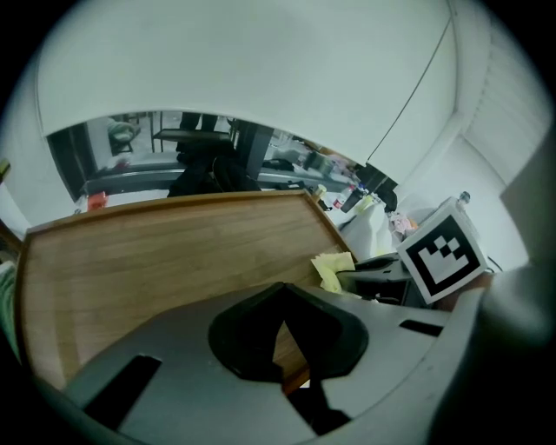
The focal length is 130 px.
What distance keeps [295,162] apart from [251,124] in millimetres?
780

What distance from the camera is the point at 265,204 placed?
256 millimetres

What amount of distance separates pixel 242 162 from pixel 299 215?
0.47 m

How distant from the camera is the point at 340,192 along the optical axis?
1259mm

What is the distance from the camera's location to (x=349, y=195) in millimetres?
856

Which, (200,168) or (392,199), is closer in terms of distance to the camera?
(200,168)

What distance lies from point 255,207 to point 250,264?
10.9cm

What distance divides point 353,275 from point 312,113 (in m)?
0.58

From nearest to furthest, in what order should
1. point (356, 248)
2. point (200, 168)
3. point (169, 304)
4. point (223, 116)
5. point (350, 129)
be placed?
1. point (169, 304)
2. point (223, 116)
3. point (200, 168)
4. point (350, 129)
5. point (356, 248)

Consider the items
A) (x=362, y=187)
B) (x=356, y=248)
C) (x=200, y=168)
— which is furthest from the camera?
(x=362, y=187)

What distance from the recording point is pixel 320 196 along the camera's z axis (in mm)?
316

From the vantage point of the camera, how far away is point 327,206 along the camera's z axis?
0.89m

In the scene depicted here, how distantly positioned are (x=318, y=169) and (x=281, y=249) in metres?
1.40

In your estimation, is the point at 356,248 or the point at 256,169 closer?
the point at 256,169

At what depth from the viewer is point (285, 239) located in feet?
0.74

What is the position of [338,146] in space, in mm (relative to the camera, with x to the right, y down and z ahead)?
(314, -408, 629)

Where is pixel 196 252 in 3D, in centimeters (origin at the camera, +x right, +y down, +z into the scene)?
(-11.1, 4.2, 15.4)

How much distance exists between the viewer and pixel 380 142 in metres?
0.74

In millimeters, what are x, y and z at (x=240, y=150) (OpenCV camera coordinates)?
(-216, -374, 634)

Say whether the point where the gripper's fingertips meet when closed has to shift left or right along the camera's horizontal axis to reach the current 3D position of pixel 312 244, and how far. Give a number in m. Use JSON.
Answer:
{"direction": "right", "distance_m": 0.051}

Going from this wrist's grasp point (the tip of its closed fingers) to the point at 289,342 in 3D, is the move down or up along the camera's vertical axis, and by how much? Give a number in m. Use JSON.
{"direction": "down", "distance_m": 0.098}

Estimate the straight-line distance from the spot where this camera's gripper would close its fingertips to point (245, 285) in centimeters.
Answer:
7.6

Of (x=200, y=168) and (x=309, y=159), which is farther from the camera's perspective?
(x=309, y=159)

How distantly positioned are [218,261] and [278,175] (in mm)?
789

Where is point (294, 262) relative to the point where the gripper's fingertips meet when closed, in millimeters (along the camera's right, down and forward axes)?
(15, 14, 94)

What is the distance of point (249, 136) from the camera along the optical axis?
513 millimetres

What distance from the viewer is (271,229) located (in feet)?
0.74
